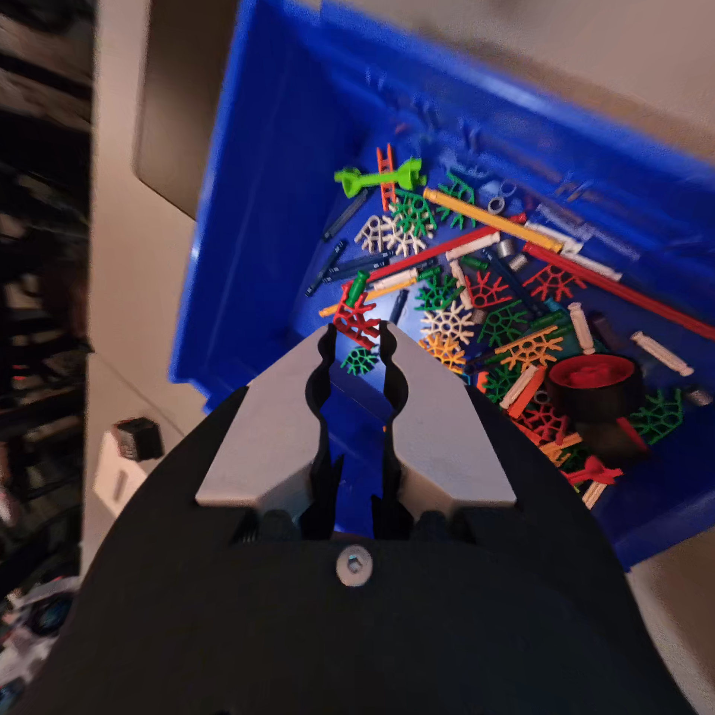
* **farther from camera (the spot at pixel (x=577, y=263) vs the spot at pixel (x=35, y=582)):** spot at pixel (x=35, y=582)
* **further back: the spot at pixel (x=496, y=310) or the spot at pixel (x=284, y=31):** spot at pixel (x=496, y=310)
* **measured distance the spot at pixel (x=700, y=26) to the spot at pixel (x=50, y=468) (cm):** 275
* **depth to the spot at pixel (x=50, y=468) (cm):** 182
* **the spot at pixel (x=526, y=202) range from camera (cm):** 17
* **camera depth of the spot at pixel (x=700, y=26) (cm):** 14
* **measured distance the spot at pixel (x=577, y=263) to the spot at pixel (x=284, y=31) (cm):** 18
